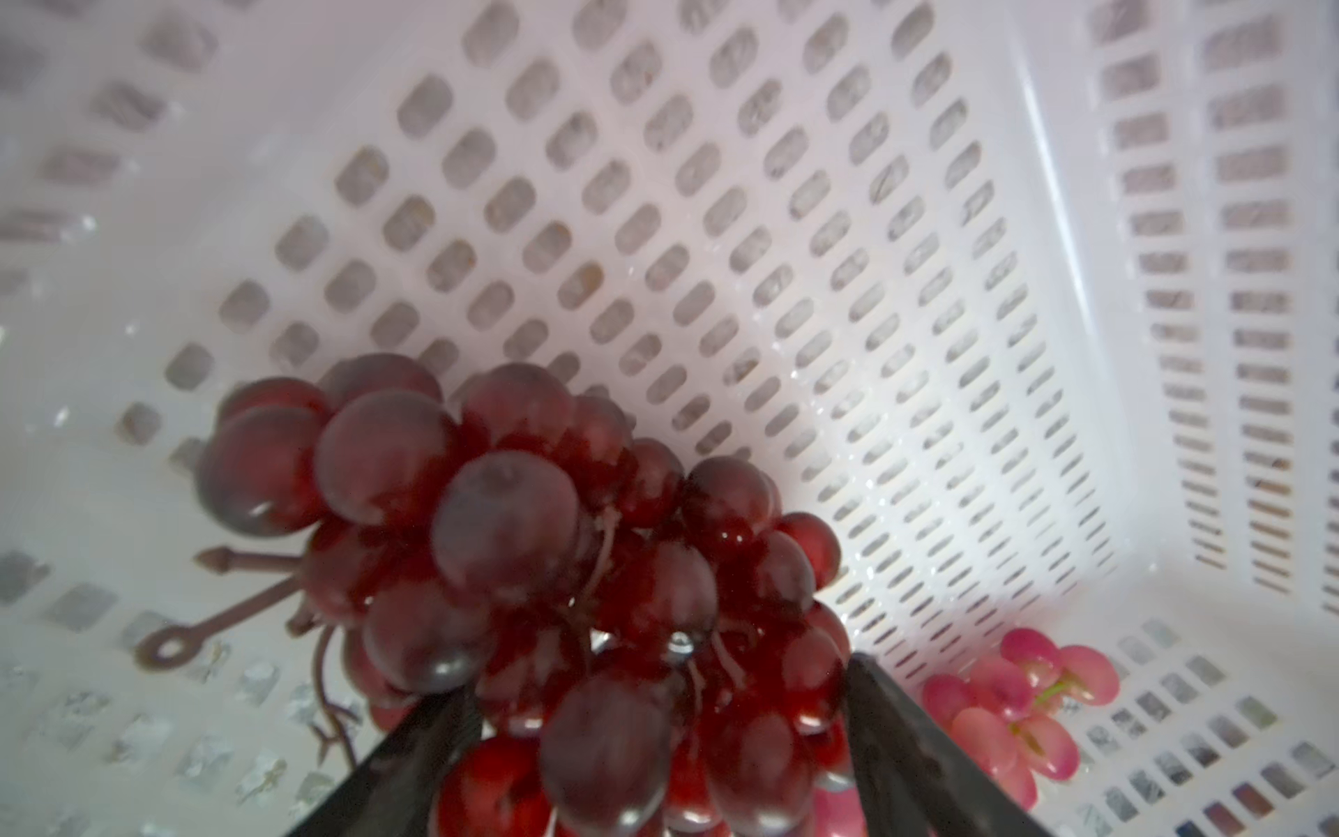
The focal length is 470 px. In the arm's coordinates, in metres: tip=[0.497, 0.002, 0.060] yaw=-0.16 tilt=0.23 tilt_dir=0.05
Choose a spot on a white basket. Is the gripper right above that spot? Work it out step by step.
White basket: pixel (932, 251)
Spot straight below the gripper: (634, 551)
Error right in the image ≈ 0.073 m
Error up in the image ≈ 0.073 m
Image right, in the arm's axes = (cos(yaw), sin(yaw)) = (cos(-0.16), sin(-0.16)) = (0.987, -0.159)
Image up, in the arm's axes = (-sin(yaw), cos(yaw)) = (0.159, 0.987)
Move = error right × image right + error up × image up = 0.073 × (0.987, -0.159) + 0.073 × (0.159, 0.987) = (0.084, 0.060) m
Goal = tip + move = (0.497, 0.002) + (0.084, 0.060) = (0.581, 0.062) m
Distance to move = √(0.084² + 0.060²) = 0.103 m
Lined up (within 0.02 m)? 0.103 ≥ 0.02, so no
